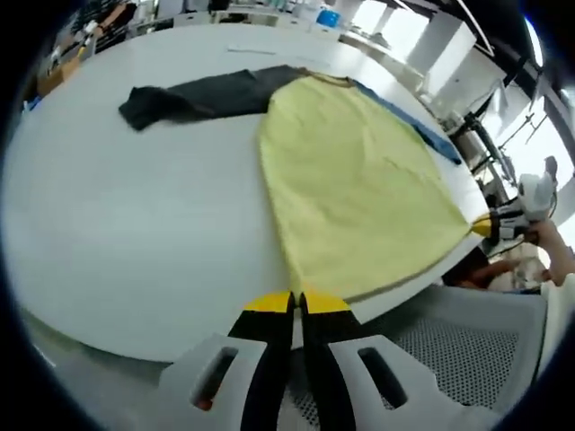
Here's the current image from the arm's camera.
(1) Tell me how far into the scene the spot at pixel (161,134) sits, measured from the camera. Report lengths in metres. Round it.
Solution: Maybe 0.17 metres.
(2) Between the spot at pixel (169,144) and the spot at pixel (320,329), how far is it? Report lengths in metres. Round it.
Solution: 0.22 metres or so.
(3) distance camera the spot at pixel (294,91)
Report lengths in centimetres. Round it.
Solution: I'd say 27 centimetres.
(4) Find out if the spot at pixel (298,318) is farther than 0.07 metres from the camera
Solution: yep
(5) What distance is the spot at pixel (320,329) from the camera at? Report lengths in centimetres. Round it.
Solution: 7 centimetres.
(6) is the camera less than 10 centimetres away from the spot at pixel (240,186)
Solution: nope
